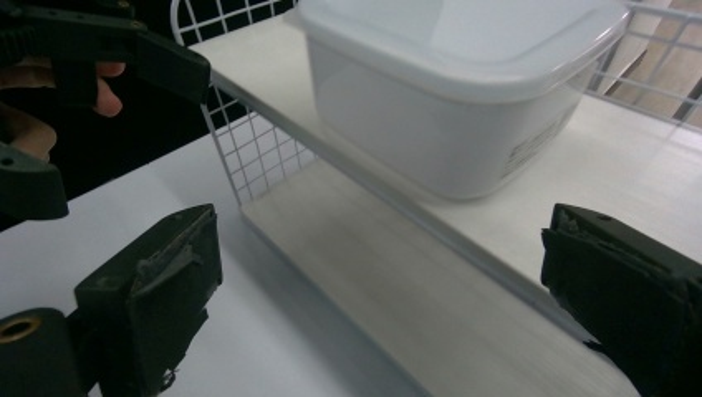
Query: Is the distance from the camera to pixel [269, 219] greater than the distance to pixel [661, 171]? Answer yes or no.
Result: Yes.
Query: What's the straight distance from pixel [269, 219] over to the container at [456, 91]? No need to be exact.
Result: 322 millimeters.
Query: Which is nearer to us in this shot, the container at [456, 91] or pixel [370, 68]?
Result: The container at [456, 91].
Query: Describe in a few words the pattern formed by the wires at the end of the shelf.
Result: A grid of squares
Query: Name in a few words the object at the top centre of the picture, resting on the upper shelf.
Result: A white plastic container
Query: Give the depth of pixel [336, 286] relative to the camera. No need to be exact.
Result: 346 millimeters.
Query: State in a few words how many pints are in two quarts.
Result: Four pints
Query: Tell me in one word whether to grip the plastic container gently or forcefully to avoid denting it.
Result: Gently
